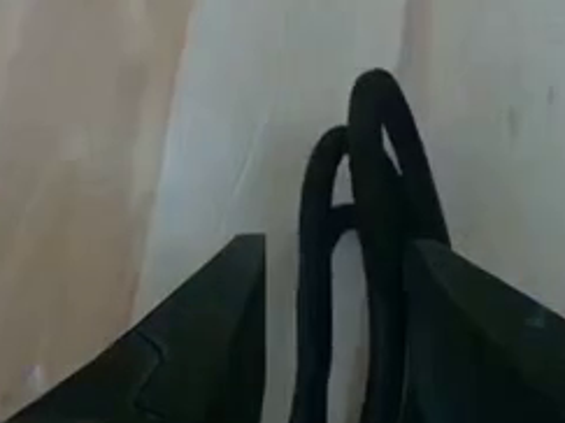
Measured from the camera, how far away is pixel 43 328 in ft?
0.424

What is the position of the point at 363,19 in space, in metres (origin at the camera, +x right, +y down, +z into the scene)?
(0.017, -0.039, 0.152)

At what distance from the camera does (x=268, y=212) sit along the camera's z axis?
0.143 meters

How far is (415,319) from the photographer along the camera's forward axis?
0.102m

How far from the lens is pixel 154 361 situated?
7.0 centimetres

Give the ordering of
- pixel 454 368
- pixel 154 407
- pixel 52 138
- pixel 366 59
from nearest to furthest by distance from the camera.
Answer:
pixel 154 407 → pixel 454 368 → pixel 52 138 → pixel 366 59

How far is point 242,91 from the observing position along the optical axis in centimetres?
14.3

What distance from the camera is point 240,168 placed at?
14.2cm

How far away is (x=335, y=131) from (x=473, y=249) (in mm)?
39

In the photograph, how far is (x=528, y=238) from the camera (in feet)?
0.529

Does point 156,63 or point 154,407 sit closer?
point 154,407

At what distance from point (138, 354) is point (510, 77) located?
0.118 meters

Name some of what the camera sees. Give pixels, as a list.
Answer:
- bundled black cable (361, 249)

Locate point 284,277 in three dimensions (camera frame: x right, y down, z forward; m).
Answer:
(0.000, 0.012, 0.138)

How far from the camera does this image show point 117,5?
0.136 m

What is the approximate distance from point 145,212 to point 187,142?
15 mm

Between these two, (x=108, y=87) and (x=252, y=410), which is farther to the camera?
(x=108, y=87)

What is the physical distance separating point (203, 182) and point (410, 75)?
4.9cm
